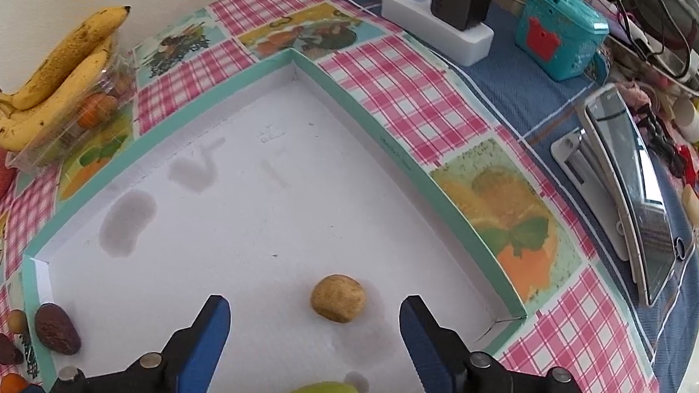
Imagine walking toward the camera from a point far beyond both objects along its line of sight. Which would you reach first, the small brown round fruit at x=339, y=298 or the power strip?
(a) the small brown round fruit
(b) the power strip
b

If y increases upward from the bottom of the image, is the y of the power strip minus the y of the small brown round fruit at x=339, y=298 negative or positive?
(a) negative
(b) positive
b

